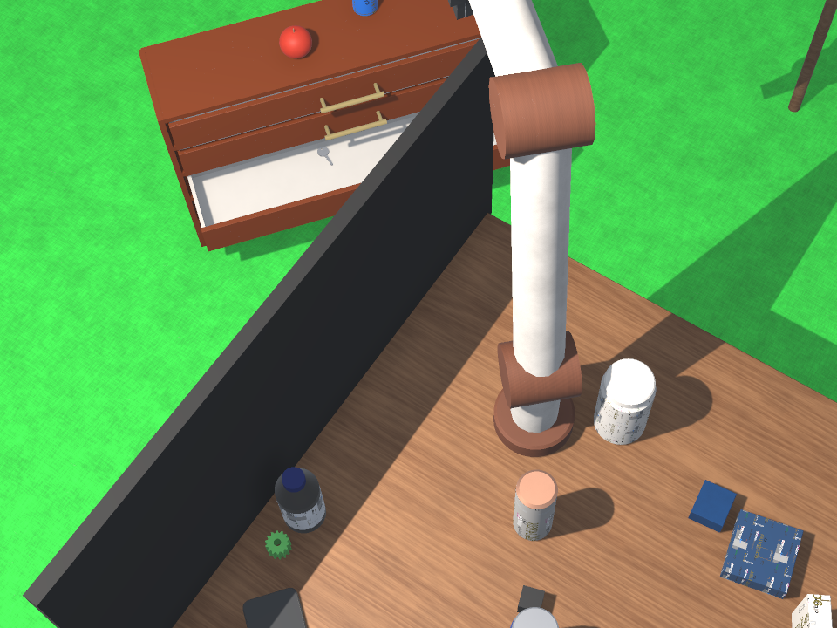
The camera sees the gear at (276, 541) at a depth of 174 centimeters.
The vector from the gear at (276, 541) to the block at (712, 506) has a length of 59 centimeters.
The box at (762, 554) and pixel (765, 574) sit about 3 centimeters from each other.
